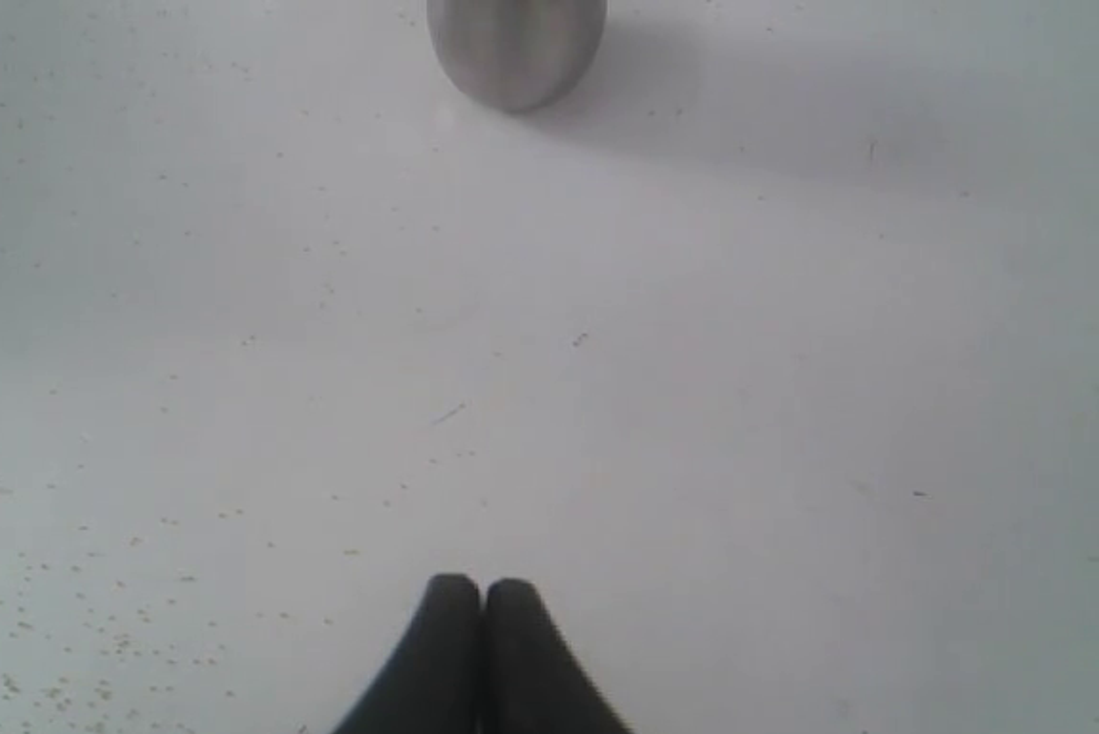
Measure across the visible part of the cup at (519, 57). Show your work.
Actual size ≈ 6.6 cm
Endpoints: (437, 57), (593, 57)
Size in pixels = 593 − 437 = 156 px
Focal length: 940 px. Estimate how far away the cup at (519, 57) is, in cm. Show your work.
Depth = focal length × actual size ÷ size in pixels = 940 × 6.6 ÷ 156 = 39.8 cm
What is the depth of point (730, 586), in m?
0.346
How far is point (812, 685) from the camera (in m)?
0.335
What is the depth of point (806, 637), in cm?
34.0
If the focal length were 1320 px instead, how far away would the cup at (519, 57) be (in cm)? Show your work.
Depth = focal length × actual size ÷ size in pixels = 1320 × 6.6 ÷ 156 = 55.8 cm
